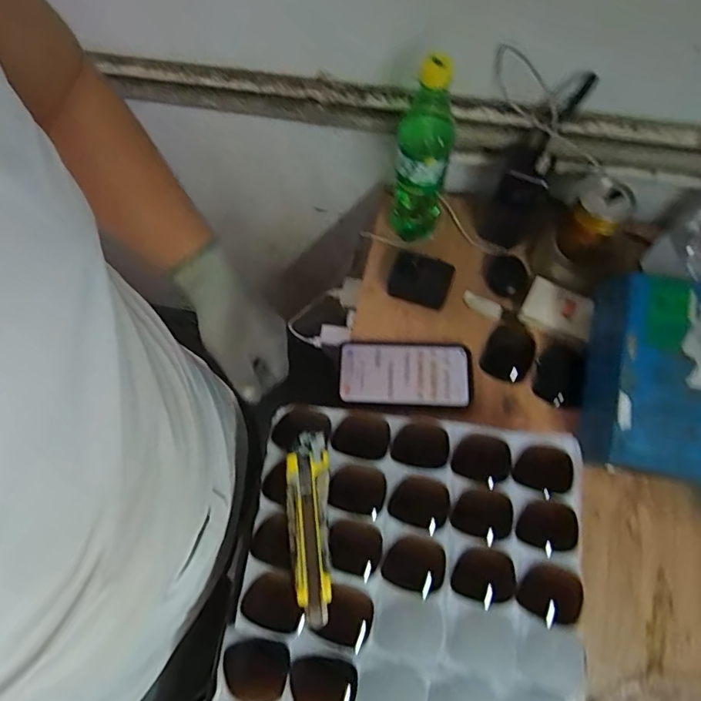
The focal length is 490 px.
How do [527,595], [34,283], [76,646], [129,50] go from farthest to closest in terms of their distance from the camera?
[129,50] → [527,595] → [76,646] → [34,283]

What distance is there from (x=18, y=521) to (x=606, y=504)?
554 millimetres

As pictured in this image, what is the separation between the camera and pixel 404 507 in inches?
19.64

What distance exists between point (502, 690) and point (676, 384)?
12.64 inches

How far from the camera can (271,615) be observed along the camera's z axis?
43.9cm

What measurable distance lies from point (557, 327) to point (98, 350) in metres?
0.51

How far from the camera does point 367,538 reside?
45.3cm

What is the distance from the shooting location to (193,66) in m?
0.59

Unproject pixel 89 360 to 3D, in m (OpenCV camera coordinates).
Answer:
(-0.143, 0.005, 0.269)

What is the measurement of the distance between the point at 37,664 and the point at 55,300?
0.690 feet

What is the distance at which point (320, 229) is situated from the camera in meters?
0.85

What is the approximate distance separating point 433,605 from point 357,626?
0.275 ft

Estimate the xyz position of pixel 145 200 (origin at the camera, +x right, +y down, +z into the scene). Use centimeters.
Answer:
(-17.6, -12.9, 42.0)

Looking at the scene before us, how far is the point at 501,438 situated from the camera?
471mm

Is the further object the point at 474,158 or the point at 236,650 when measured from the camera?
the point at 474,158

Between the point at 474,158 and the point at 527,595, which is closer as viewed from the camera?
the point at 527,595

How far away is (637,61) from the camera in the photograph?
0.51m

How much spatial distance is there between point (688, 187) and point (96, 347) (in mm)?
673

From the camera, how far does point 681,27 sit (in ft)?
1.47

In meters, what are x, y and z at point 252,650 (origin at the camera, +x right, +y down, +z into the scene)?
(-0.088, 0.270, 0.440)

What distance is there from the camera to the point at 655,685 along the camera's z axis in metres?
0.47

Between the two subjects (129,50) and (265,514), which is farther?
(129,50)

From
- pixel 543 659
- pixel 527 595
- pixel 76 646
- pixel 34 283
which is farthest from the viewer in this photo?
pixel 527 595
